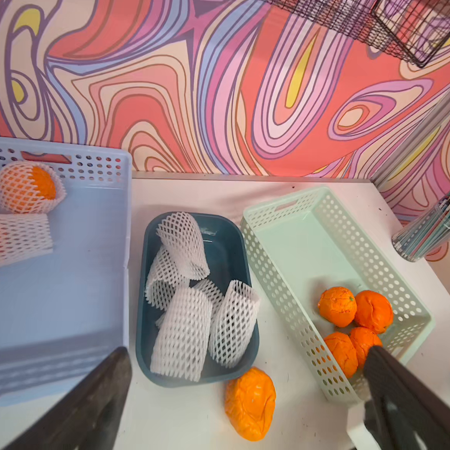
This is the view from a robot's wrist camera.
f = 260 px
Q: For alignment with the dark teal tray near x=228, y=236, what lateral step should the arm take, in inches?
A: 1.4 in left.
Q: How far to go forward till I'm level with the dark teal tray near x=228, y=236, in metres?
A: 0.350 m.
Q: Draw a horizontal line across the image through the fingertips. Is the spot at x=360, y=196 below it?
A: No.
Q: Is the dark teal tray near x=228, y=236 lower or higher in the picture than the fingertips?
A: Higher.
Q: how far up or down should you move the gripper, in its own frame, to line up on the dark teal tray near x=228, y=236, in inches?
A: 6.3 in down.
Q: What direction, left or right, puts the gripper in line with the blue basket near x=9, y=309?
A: Left.
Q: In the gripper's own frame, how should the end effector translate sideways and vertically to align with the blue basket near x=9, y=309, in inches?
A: 12.5 in left / 6.7 in down.
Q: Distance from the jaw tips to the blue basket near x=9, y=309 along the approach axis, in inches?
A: 7.5 in.
